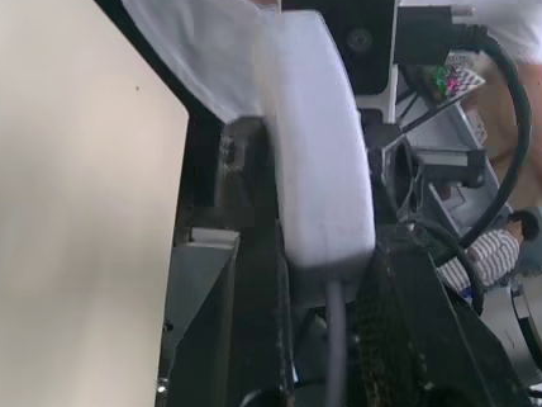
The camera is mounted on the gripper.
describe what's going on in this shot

Black gripper jaws are around a white rounded device that has a cable coming out of its lower end. A plain pale surface fills the left side. On the right there are black cables, some grey equipment and a person in a striped top.

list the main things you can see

A white rounded device with a cable, black gripper jaws, a pale flat surface, black cables, grey equipment and a person in a striped top.

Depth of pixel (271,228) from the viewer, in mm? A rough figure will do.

About 82 millimetres.

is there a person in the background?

Yes, someone with dark hair and a striped top is at the right side.

